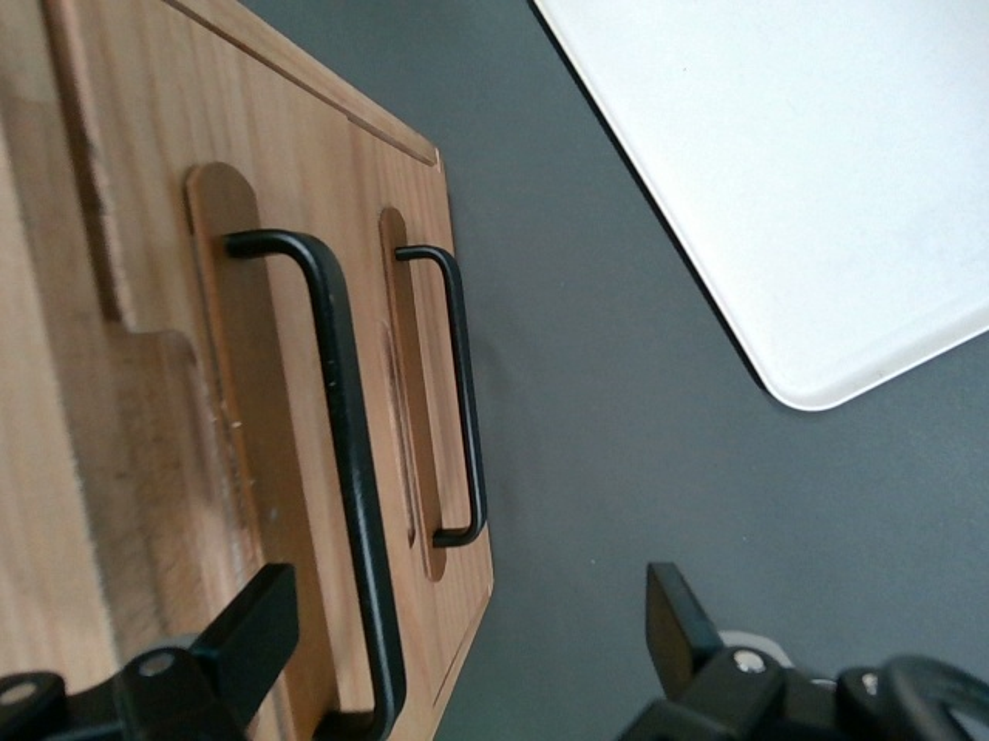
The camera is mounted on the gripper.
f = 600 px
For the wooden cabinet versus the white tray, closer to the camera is the wooden cabinet.
